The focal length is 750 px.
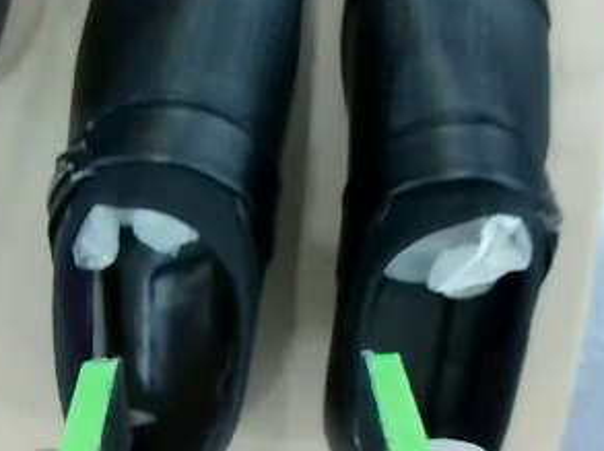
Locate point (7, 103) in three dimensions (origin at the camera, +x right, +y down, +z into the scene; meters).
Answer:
(-0.127, -0.052, 0.304)

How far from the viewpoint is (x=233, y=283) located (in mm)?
228

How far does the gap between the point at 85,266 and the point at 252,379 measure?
0.12m

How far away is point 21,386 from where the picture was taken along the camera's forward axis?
32.3cm

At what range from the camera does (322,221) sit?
0.32 meters

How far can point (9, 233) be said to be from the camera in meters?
0.31

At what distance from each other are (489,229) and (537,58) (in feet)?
0.28

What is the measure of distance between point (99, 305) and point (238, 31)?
10.4 cm

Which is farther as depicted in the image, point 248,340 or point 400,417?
point 248,340

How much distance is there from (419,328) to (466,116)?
0.09 m

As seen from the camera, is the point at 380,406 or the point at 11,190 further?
the point at 11,190

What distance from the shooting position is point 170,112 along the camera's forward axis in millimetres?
231

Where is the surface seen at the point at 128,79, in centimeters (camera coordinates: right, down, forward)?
(-5.7, -4.8, 24.1)

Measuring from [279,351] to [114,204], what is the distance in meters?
0.13

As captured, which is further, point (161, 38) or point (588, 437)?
point (588, 437)

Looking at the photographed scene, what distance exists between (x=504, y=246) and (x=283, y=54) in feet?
0.34

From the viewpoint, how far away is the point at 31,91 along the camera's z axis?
0.30 metres

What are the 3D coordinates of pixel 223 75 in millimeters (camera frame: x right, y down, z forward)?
(-26, -50, 243)

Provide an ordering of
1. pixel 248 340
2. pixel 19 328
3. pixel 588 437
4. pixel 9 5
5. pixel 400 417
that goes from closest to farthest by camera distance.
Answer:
pixel 400 417
pixel 248 340
pixel 9 5
pixel 19 328
pixel 588 437

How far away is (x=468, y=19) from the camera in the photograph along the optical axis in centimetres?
26.0

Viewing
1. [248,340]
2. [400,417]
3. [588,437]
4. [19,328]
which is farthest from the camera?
[588,437]

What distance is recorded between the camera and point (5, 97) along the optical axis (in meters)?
0.30

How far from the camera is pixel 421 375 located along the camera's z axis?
0.28m
